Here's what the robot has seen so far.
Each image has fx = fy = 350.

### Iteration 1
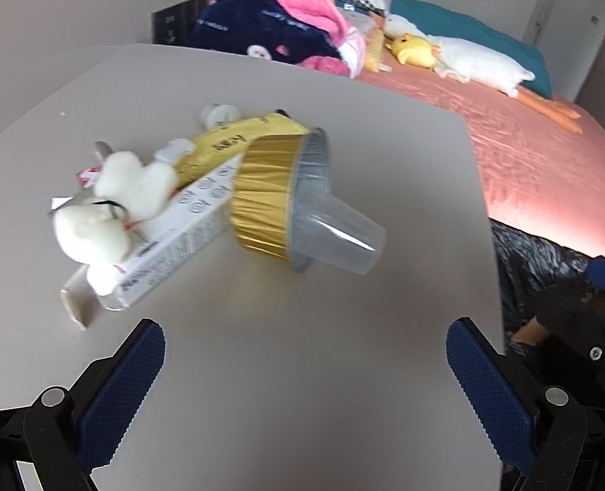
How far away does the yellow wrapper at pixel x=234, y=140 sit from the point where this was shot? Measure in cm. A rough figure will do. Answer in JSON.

{"value_cm": 25}


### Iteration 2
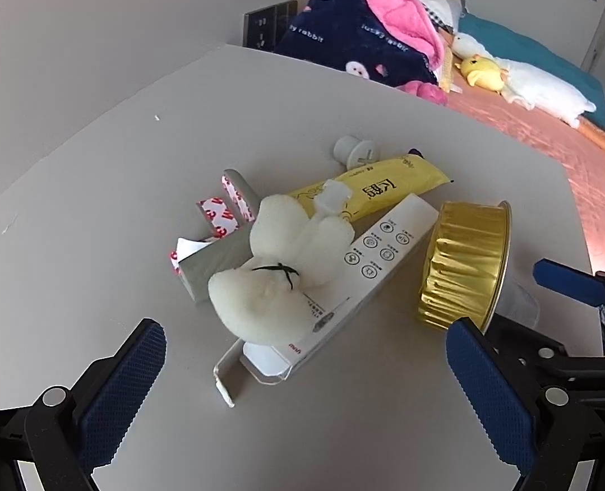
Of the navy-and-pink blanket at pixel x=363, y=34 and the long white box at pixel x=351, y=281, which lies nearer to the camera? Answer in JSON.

{"value": "long white box"}

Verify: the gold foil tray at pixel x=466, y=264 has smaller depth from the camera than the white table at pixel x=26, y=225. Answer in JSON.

{"value": true}

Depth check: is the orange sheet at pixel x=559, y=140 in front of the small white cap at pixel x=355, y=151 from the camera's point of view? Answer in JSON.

{"value": false}

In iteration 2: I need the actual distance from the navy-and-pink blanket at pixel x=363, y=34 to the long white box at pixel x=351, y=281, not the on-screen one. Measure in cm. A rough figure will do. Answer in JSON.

{"value_cm": 47}

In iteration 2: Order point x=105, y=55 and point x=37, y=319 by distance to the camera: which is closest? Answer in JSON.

{"value": "point x=37, y=319"}

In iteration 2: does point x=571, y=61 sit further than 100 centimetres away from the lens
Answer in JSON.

{"value": true}

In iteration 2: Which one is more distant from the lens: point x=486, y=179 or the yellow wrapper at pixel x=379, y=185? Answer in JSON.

{"value": "point x=486, y=179"}

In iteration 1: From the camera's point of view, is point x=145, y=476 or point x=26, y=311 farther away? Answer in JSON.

{"value": "point x=26, y=311"}

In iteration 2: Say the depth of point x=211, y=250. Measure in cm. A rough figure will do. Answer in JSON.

{"value_cm": 17}

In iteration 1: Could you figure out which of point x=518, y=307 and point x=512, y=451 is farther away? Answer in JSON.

{"value": "point x=518, y=307"}

